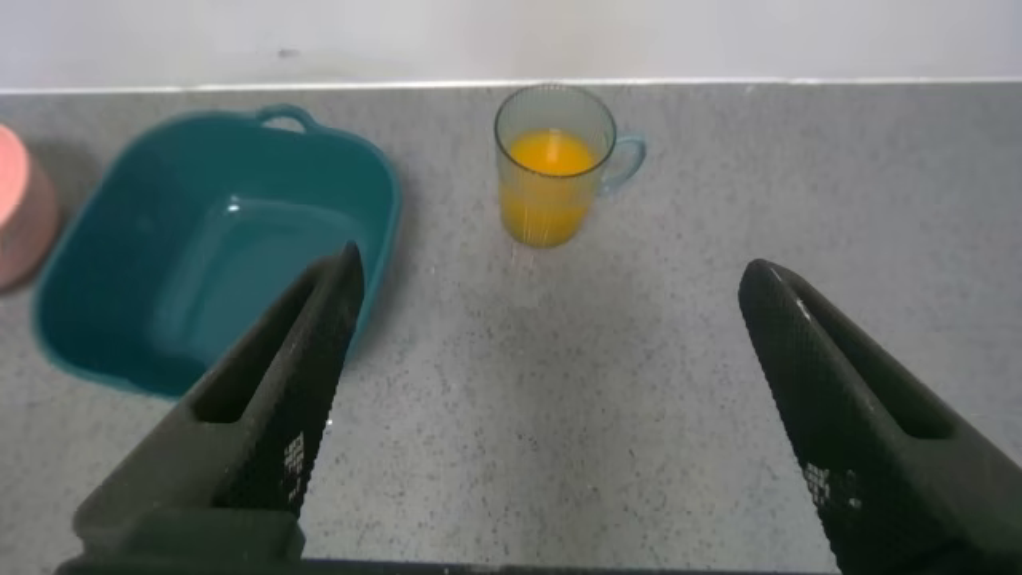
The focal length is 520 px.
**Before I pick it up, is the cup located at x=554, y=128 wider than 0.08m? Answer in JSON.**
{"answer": true}

